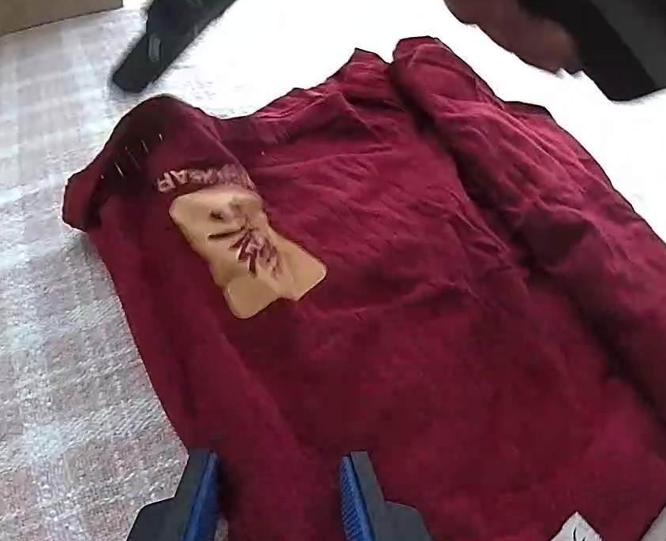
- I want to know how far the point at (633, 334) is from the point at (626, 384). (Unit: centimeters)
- That's roughly 2.0 centimeters.
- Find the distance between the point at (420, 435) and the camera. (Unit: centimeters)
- The point at (420, 435) sits about 13.4 centimeters away.
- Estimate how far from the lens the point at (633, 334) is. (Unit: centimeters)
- Somewhere near 16.2 centimeters.
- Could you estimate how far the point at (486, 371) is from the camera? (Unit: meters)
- 0.152 meters from the camera.
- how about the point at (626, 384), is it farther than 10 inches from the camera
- no
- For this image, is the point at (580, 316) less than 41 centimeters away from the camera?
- yes
